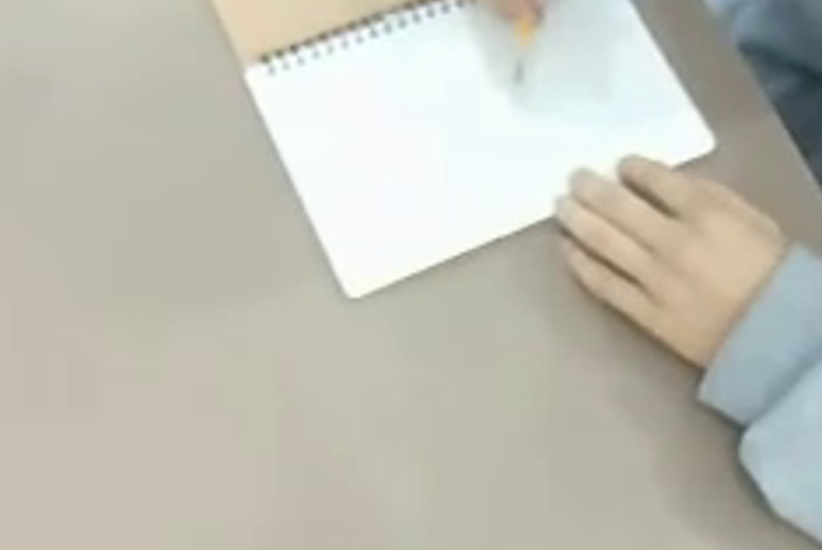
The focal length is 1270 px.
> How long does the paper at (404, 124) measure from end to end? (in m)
0.206 metres
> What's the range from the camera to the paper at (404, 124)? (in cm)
64.2 centimetres
